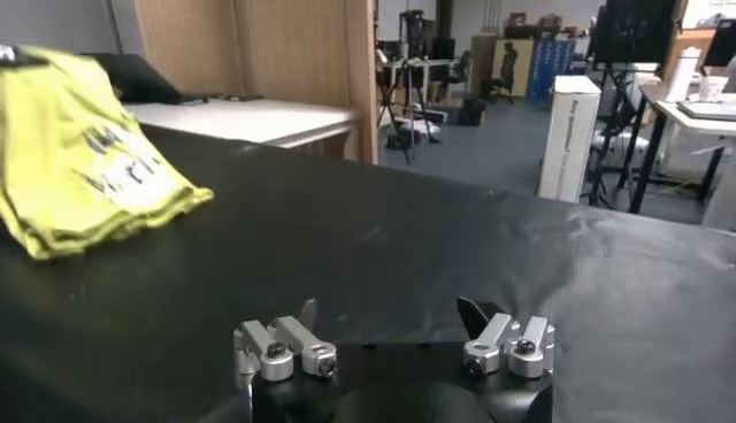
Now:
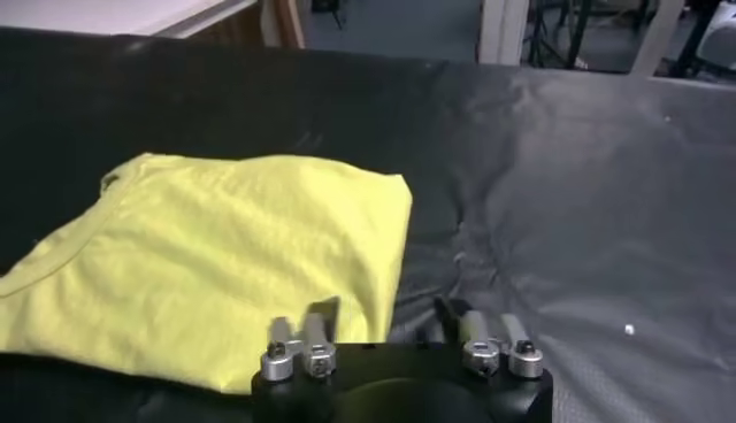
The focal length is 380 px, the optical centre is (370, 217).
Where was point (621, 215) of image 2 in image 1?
[683, 343]
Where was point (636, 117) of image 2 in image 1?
[696, 259]
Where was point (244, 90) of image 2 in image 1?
[328, 189]
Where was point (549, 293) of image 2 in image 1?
[603, 402]
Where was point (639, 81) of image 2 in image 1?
[699, 229]
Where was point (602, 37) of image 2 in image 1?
[663, 203]
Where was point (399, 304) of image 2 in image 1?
hidden
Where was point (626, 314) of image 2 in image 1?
out of view
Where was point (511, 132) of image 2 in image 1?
[567, 254]
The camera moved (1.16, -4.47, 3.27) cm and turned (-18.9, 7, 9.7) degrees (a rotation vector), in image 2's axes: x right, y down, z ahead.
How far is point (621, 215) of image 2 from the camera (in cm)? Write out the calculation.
Match in image 1: (683, 343)
Lens distortion: small
With the camera's turn undone = (683, 343) rotated by (18.9, -7, -9.7) degrees = (609, 165)
Disparity in y = 165 - 215 = -50 px
Pixels from centre = 165 - 217 = -52 px
Depth = (focal length × move down - pixels from centre × move ahead) / disparity = (380 × (-4.47) - (-52) × 3.27) / (-50) = (-1698.6 - (-170.04)) / (-50) = -1528.56 / (-50) = 30.6 cm
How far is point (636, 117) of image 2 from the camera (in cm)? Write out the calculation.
Match in image 1: (696, 259)
Lens distortion: small
With the camera's turn undone = (696, 259) rotated by (18.9, -7, -9.7) degrees = (626, 85)
Disparity in y = 85 - 117 = -32 px
Pixels from centre = 85 - 217 = -132 px
Depth = (focal length × move down - pixels from centre × move ahead) / disparity = (380 × (-4.47) - (-132) × 3.27) / (-32) = (-1698.6 - (-431.64)) / (-32) = -1266.96 / (-32) = 39.6 cm
